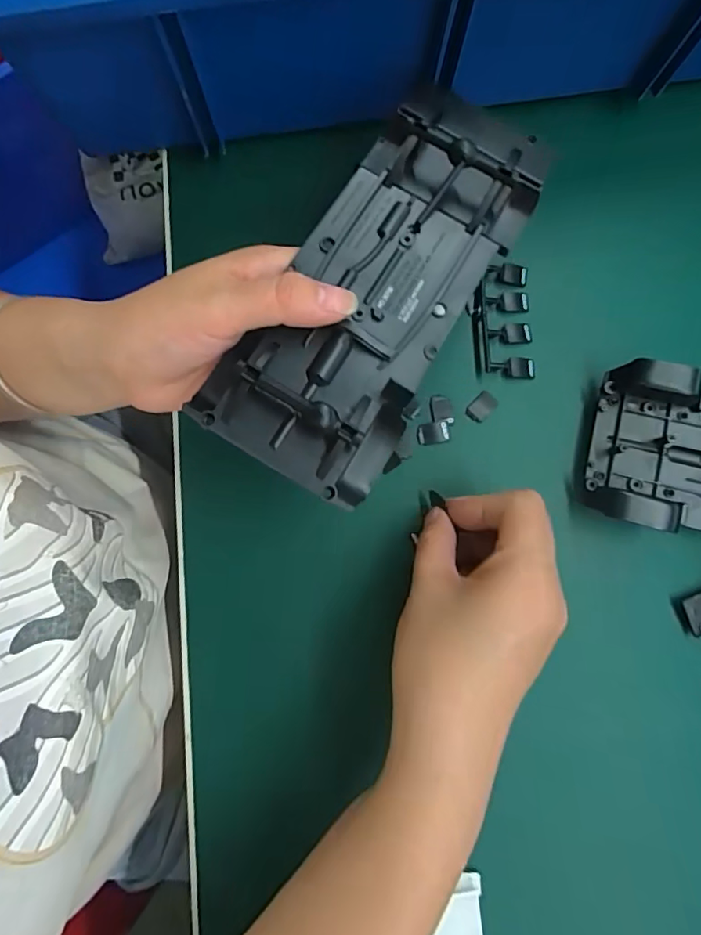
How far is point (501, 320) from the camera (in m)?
0.285
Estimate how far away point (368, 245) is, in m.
0.196
